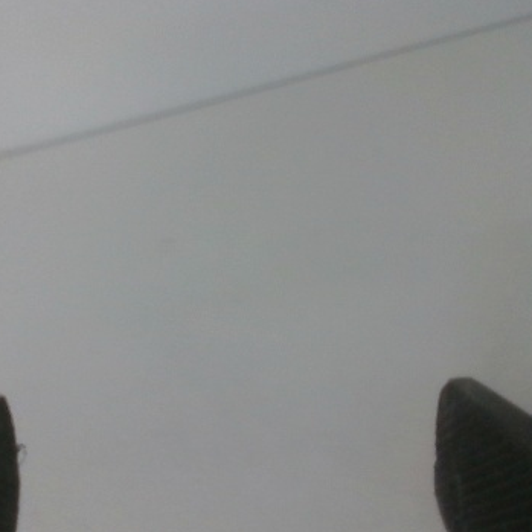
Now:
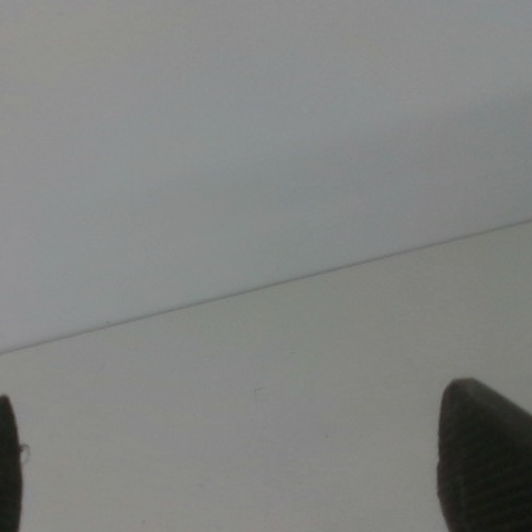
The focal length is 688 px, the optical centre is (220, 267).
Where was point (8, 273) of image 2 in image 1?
out of view
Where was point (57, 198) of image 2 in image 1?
out of view
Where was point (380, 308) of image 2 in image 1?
[319, 136]
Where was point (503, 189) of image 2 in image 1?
out of view
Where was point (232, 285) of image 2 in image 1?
[144, 106]
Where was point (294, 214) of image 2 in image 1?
[205, 16]
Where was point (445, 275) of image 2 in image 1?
[407, 90]
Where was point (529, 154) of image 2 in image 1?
out of view
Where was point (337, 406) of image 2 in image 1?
[251, 263]
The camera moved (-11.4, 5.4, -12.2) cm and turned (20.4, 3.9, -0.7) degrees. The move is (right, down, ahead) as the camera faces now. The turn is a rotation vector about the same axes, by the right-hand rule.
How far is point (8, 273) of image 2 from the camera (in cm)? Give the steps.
Match in image 1: out of view, so can't triangulate
Depth ≈ 63.4 cm
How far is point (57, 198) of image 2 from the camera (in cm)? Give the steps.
Match in image 1: out of view, so can't triangulate
Depth ≈ 58.6 cm
